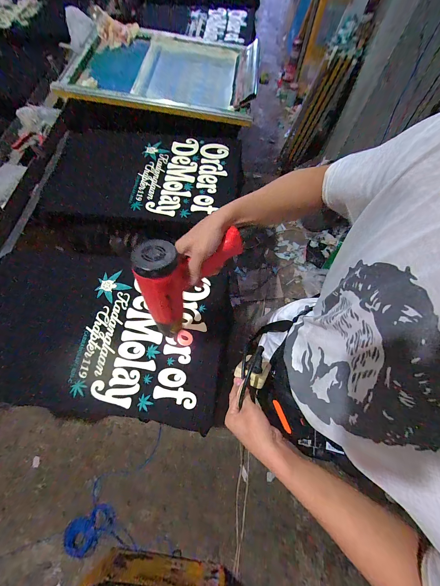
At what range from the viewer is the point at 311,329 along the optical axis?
402mm

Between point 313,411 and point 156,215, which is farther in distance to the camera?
point 156,215

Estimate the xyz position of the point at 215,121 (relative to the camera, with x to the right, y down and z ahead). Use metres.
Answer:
(-0.018, -0.637, 0.822)

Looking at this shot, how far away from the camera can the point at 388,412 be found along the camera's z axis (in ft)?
0.708

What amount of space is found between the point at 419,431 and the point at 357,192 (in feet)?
0.920

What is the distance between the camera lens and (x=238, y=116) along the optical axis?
82.6 centimetres

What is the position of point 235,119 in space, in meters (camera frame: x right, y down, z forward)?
(0.057, -0.646, 0.827)

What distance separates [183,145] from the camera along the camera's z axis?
0.806m

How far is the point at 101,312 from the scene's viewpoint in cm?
58.5

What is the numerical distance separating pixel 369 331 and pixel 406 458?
0.409 feet

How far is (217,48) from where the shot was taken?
93.2 cm

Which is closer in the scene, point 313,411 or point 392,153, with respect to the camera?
point 392,153

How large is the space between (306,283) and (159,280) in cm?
130.6

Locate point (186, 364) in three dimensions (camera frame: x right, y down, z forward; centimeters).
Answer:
(-8.2, 17.3, 54.1)

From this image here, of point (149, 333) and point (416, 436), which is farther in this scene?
point (149, 333)

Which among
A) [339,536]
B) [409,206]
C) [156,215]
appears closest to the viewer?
[409,206]

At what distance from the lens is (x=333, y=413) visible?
29.4 cm

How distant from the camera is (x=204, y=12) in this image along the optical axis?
39.56 inches

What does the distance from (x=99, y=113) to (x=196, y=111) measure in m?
0.357

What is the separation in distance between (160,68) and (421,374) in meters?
1.175

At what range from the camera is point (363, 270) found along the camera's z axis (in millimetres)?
278

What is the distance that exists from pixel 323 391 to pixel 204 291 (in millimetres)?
371

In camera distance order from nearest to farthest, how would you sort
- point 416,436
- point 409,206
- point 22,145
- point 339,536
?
1. point 416,436
2. point 409,206
3. point 339,536
4. point 22,145
